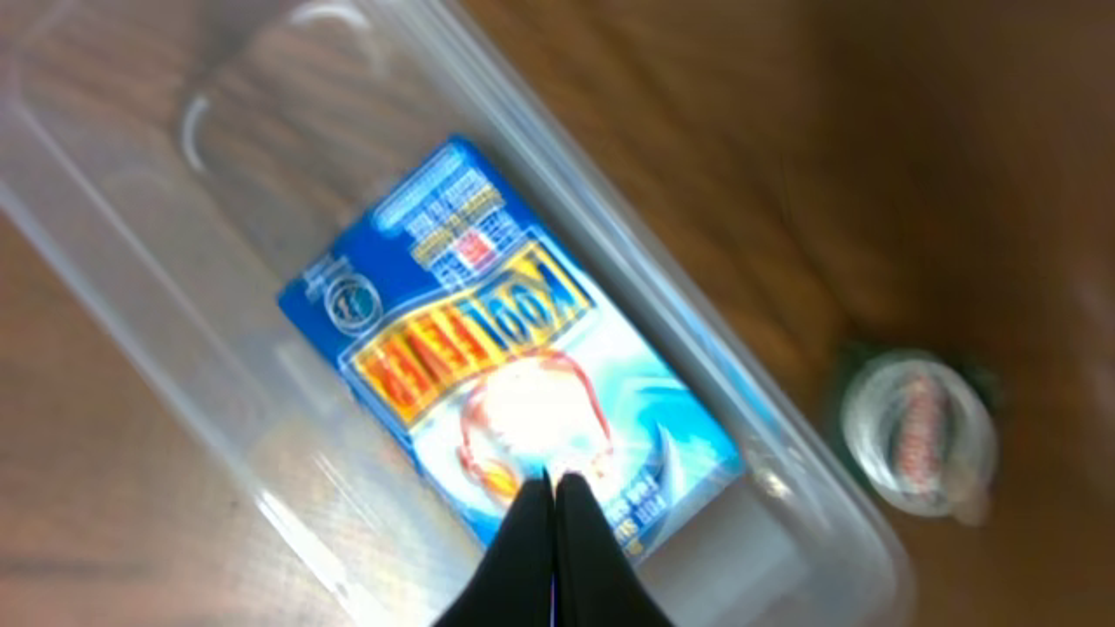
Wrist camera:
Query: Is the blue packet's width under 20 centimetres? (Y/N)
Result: Y
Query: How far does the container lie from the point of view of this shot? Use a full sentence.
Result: Measured from the camera, the container is 25.1 centimetres away.
